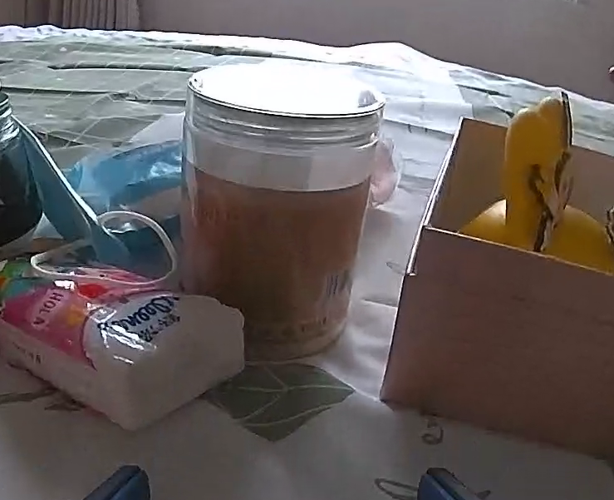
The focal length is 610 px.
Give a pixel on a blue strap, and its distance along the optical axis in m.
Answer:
(58, 199), 0.261 m

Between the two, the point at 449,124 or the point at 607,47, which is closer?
the point at 449,124

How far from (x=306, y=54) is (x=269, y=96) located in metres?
0.893

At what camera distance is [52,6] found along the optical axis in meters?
2.109

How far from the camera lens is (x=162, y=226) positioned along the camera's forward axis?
10.14 inches

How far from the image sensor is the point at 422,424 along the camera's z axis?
20.0 centimetres

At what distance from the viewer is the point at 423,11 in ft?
6.707

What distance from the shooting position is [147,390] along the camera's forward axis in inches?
6.97

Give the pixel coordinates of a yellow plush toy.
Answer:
(547, 194)

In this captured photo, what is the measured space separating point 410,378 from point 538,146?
0.347 feet

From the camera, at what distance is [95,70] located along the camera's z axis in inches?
31.69

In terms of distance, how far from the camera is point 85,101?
1.986 feet

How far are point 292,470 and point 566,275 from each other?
0.337 feet

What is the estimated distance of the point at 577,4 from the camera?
1922 millimetres

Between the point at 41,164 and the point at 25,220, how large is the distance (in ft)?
0.102

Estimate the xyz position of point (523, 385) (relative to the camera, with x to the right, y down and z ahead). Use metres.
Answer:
(0.073, 0.044, 0.196)

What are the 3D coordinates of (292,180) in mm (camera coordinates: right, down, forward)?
(-5, -24, 210)

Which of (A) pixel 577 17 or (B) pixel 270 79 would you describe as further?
(A) pixel 577 17
